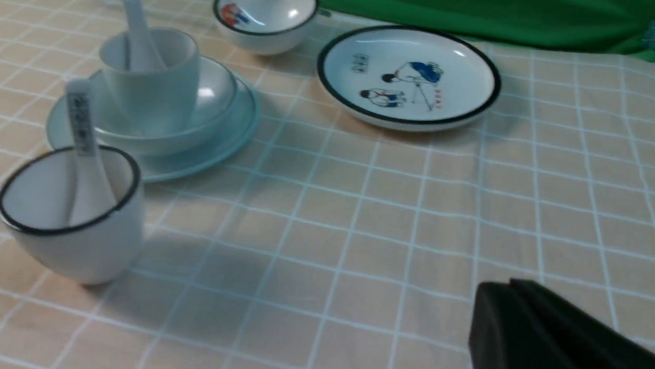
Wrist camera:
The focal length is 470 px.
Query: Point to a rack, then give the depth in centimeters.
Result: No rack in view, so I can't say.
